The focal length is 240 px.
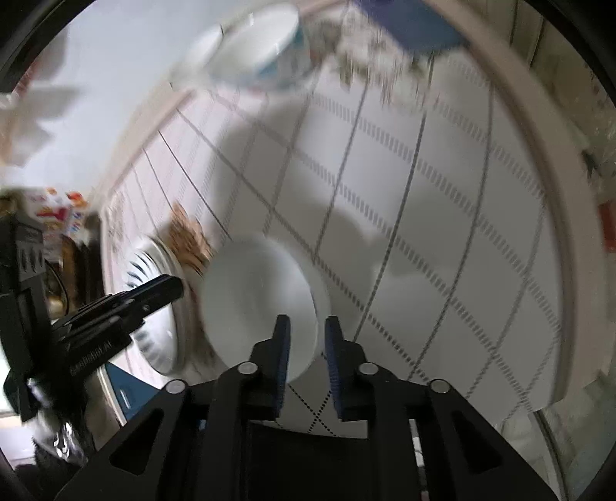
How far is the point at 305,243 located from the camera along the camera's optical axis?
0.204m

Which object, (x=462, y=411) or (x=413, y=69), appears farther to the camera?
(x=413, y=69)

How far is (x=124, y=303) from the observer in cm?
14.8

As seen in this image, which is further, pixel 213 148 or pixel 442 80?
pixel 213 148

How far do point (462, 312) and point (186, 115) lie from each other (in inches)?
17.26

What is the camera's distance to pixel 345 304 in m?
0.189

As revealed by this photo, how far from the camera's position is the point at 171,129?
31.5cm

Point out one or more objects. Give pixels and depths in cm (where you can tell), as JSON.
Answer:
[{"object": "tiled worktop", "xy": [442, 215], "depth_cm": 14.9}, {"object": "plain white ceramic bowl", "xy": [258, 304]}]

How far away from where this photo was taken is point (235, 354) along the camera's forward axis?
0.191 meters

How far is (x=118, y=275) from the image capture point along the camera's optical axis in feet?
1.524

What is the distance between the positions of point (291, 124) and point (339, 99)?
0.053 metres

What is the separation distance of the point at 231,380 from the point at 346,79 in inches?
9.49

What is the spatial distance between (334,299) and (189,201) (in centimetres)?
22.7

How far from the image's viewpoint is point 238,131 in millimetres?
237

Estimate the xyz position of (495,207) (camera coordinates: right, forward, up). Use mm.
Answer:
(138, 128, 39)

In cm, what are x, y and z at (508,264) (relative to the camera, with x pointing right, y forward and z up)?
(14.8, 12.6, -0.3)

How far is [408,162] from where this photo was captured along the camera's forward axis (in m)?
0.158

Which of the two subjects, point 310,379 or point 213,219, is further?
point 213,219
